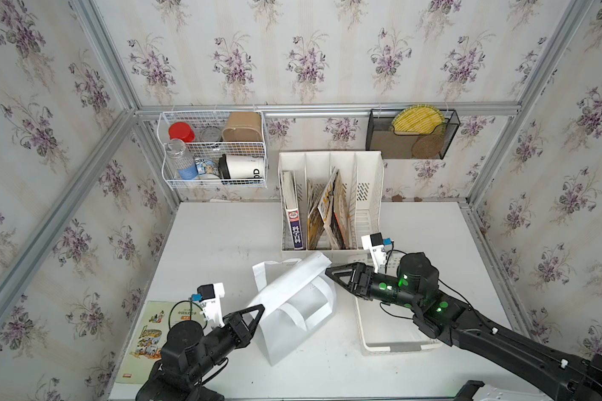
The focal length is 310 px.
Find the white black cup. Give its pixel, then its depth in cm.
(232, 167), 95.1 cm
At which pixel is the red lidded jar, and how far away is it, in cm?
(182, 130), 93.0 cm
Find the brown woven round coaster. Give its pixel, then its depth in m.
(424, 146), 0.988 m
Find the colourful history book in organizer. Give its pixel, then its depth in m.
(340, 227), 0.963 m
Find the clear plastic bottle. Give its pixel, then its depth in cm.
(182, 162), 92.9 cm
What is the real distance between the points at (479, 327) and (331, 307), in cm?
32.3
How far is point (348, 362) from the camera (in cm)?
84.4
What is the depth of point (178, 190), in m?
1.218
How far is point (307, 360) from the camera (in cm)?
84.6
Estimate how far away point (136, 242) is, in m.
1.004
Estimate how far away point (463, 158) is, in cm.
113.0
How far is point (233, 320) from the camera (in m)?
0.601
